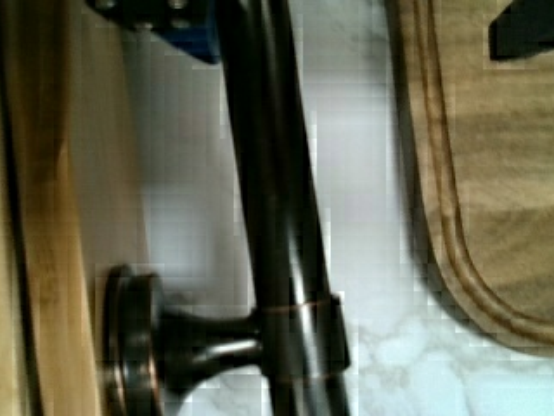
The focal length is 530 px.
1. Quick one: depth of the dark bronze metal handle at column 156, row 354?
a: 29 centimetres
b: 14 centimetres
b
